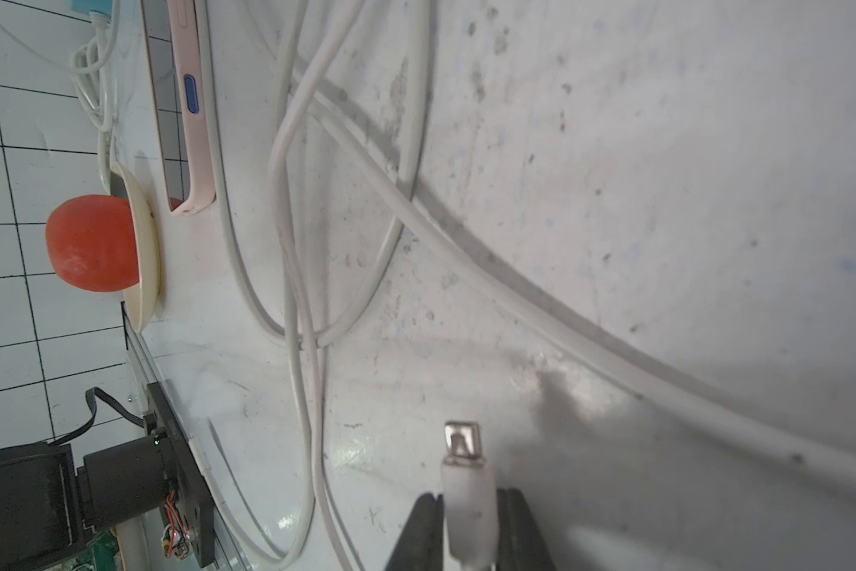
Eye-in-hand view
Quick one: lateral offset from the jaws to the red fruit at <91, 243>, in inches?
12.9 left
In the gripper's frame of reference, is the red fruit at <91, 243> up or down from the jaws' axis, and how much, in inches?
1.3 down
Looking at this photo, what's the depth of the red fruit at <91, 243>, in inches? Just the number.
13.2
